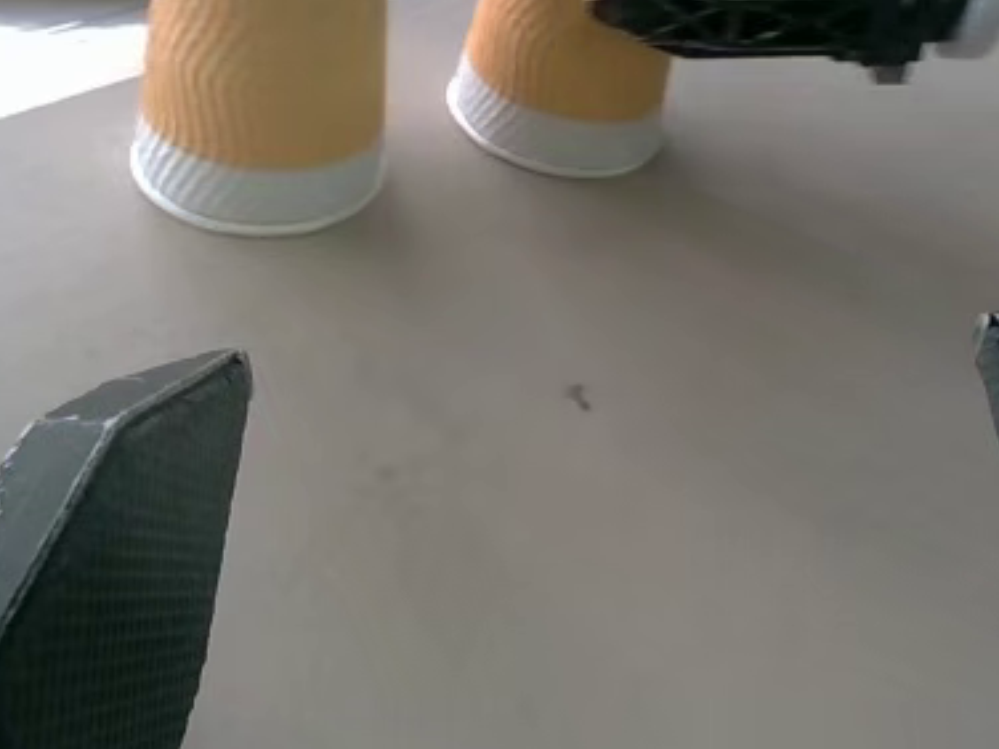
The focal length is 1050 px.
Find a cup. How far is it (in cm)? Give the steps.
Location: (259, 142)
Endpoints: (150, 25), (383, 35)
Apparent size = √((383 - 150)² + (35 - 25)²) = 233 px
Actual size ≈ 5.5 cm
Depth = focal length × actual size / apparent size = 1050 × 5.5 / 233 = 24.8 cm
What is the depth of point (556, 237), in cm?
29.5
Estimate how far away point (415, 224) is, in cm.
28.7
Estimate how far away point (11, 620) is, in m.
0.061
